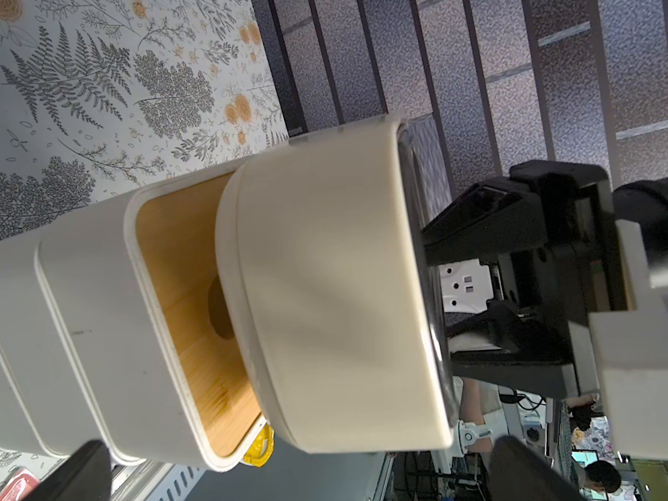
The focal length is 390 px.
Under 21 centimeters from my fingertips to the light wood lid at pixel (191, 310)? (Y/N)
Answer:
Y.
